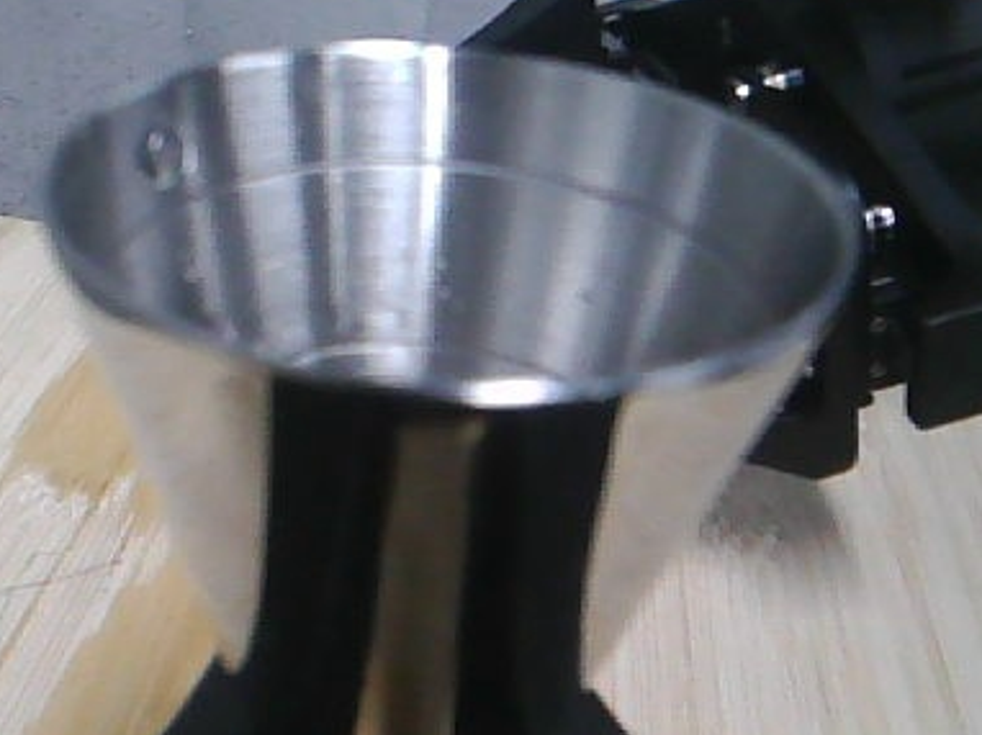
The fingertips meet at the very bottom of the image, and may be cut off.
the move, not forward, that aims the claw at the jigger near <448, 322>? Right by 5 millimeters, then up by 38 millimeters.
Camera-to-jigger near <448, 322> range? About 106 millimeters.
